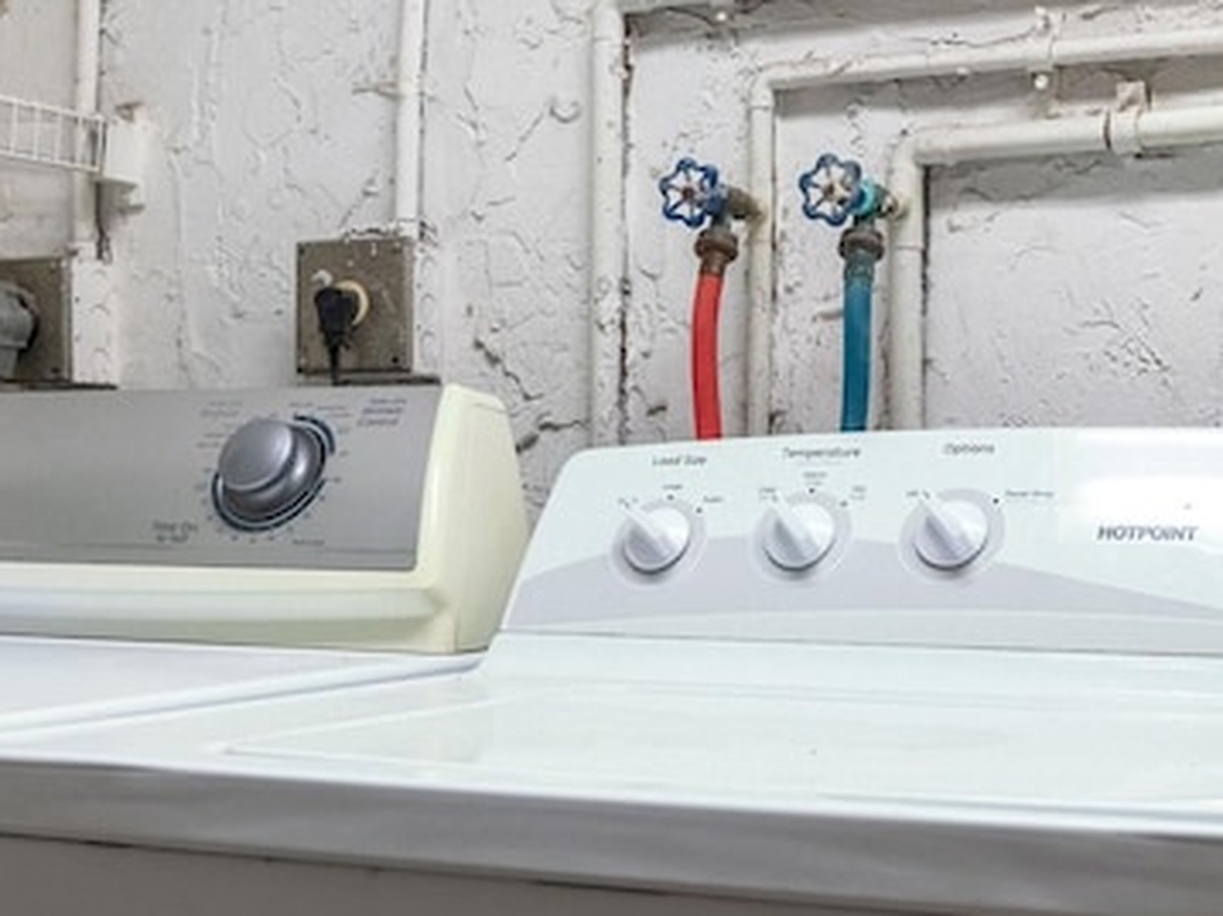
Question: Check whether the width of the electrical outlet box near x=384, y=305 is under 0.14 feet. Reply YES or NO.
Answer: NO

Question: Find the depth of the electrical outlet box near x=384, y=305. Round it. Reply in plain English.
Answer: As far as I can tell, the electrical outlet box near x=384, y=305 is 7 feet from the camera.

